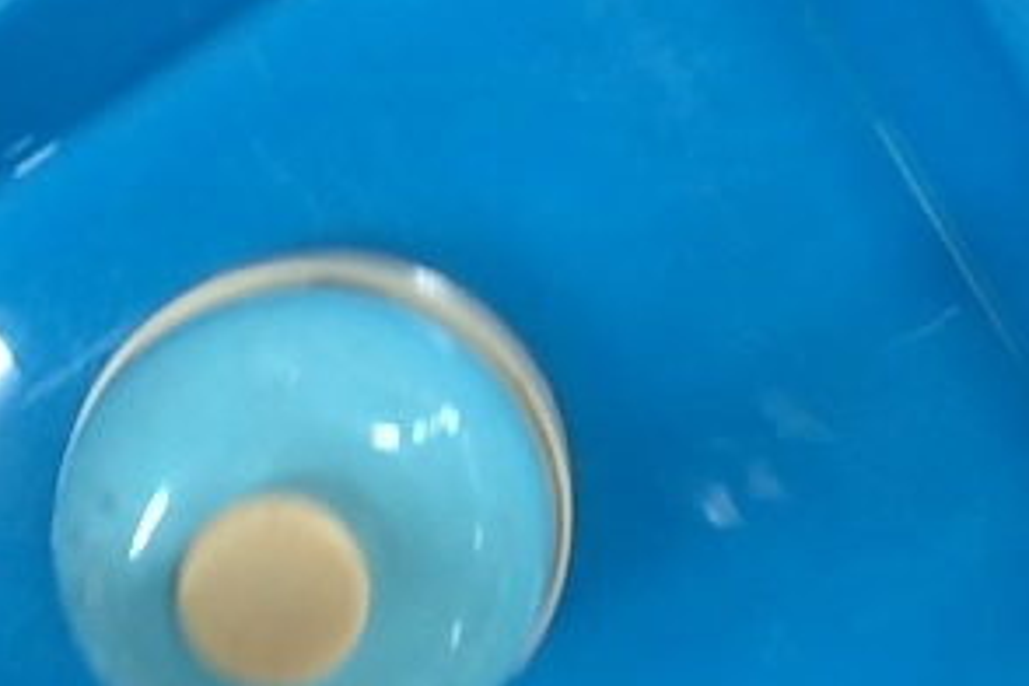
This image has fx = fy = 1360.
the beige button at pixel <274, 586> grip opening	0.020 m
the beige button at pixel <274, 586> distance to camera	0.141 m
